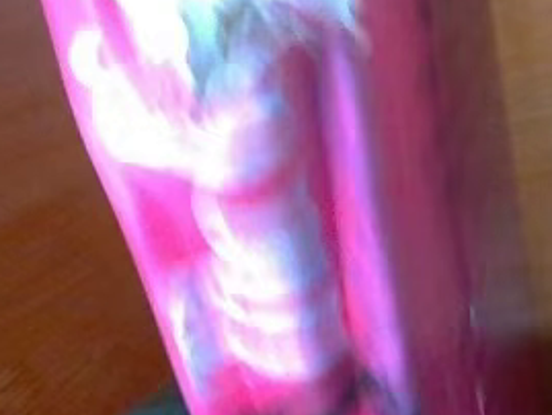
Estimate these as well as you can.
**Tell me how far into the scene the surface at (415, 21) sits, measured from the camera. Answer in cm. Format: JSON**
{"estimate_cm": 8.7}

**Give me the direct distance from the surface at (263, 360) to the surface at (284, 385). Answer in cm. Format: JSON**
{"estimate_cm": 0.3}

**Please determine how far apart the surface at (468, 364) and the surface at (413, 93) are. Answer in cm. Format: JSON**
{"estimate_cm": 3.2}

